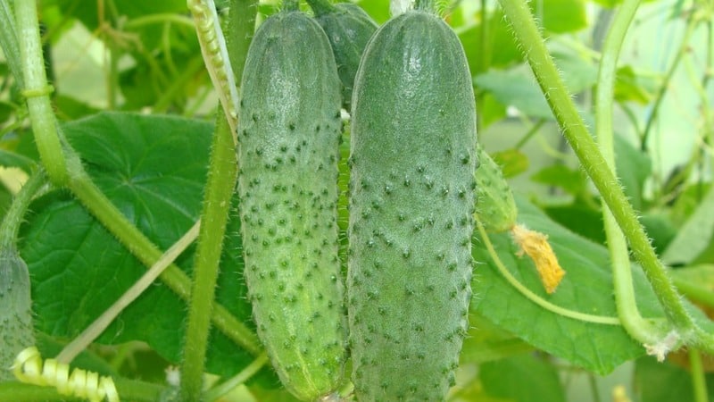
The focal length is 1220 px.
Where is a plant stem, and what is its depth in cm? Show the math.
Location: (153, 255)
Endpoints: (71, 180), (259, 352)
Span in the image = √((259 - 71)² + (352 - 180)²) = 255 px
Physical span ≈ 8.1 cm
Distance from the camera = focal length · physical span / span in the image = 1220 · 8.1 / 255 = 38.8 cm
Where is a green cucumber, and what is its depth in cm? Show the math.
Location: (493, 196)
Endpoints: (479, 145), (502, 230)
Span in the image = √((502 - 479)² + (230 - 145)²) = 88 px
Physical span ≈ 2.7 cm
Distance from the camera = focal length · physical span / span in the image = 1220 · 2.7 / 88 = 37.4 cm
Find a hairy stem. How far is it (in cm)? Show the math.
Location: (125, 299)
Endpoints: (61, 362), (198, 226)
Span in the image = √((198 - 61)² + (362 - 226)²) = 193 px
Physical span ≈ 6.1 cm
Distance from the camera = focal length · physical span / span in the image = 1220 · 6.1 / 193 = 38.6 cm
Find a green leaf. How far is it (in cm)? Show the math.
Location: (103, 263)
Endpoints: (128, 113), (129, 339)
Span in the image = √((129 - 128)² + (339 - 113)²) = 226 px
Physical span ≈ 7.7 cm
Distance from the camera = focal length · physical span / span in the image = 1220 · 7.7 / 226 = 41.6 cm
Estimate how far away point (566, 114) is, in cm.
32.3
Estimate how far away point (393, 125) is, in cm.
29.5
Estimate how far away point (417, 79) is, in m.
0.298
